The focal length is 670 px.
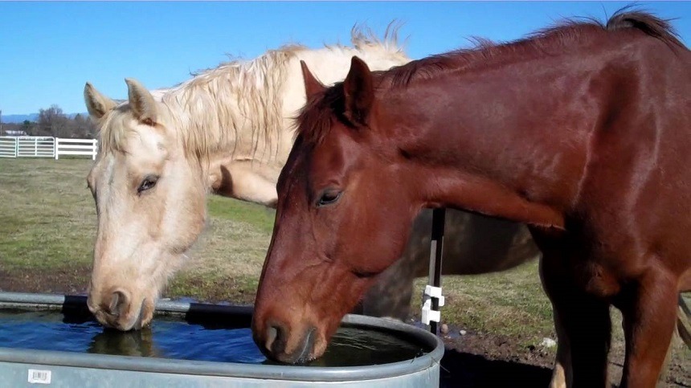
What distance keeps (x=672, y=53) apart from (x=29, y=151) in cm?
3579

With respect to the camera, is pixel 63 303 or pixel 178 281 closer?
pixel 63 303

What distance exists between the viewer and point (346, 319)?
9.73 feet

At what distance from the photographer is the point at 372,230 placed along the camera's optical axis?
2.20 metres

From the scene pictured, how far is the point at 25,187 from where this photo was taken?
1781cm

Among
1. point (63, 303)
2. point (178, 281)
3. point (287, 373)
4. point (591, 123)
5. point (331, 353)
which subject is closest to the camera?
point (287, 373)

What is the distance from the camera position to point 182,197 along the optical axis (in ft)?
11.2

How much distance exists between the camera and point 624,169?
7.57 feet

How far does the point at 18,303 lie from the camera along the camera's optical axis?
3.46 metres

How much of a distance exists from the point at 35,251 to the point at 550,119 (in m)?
8.04

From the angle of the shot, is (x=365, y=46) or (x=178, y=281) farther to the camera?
(x=178, y=281)

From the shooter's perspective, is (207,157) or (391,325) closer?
(391,325)

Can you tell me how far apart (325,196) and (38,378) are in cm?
106

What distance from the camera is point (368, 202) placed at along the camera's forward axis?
2186mm

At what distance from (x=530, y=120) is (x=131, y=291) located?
2061mm

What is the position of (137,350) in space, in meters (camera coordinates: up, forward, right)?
(-0.71, 3.04, -0.94)

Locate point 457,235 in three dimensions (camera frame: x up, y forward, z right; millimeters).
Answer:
(-239, 3830, 641)

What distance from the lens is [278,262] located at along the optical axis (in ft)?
7.17

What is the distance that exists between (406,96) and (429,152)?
0.20 m

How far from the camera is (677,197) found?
2340mm

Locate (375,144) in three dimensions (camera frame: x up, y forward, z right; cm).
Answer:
(16, 221, 10)

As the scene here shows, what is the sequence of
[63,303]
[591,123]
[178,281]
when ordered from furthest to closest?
[178,281] → [63,303] → [591,123]

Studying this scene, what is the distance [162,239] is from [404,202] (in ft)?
5.29
